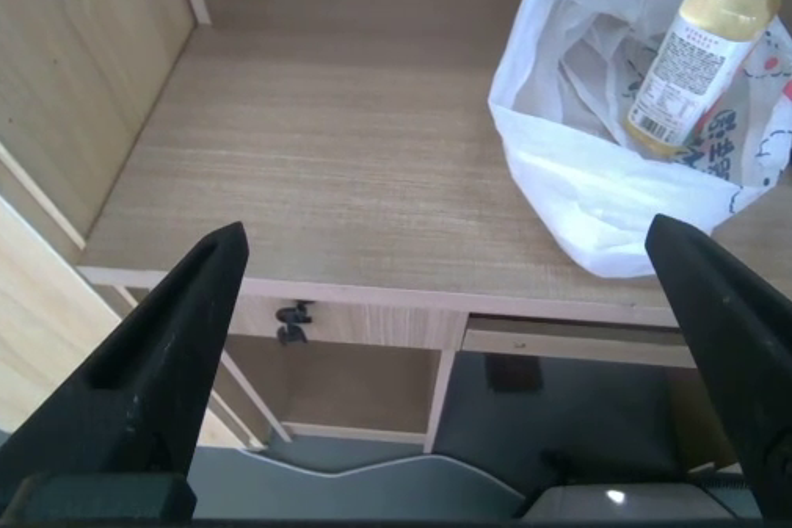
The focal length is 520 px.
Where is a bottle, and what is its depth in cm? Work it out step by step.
Pixel: (730, 8)
Opposite edges: (671, 27), (736, 70)
Span in pixels = √((736 - 671)² + (70 - 27)²) = 78 px
Physical span ≈ 5.8 cm
Distance from the camera = focal length × physical span / span in pixels = 520 × 5.8 / 78 = 38.7 cm
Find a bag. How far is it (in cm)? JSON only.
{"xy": [596, 11], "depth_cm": 52.7}
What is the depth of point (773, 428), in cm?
8.5
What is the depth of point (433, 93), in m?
0.508
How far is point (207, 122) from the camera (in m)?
0.481
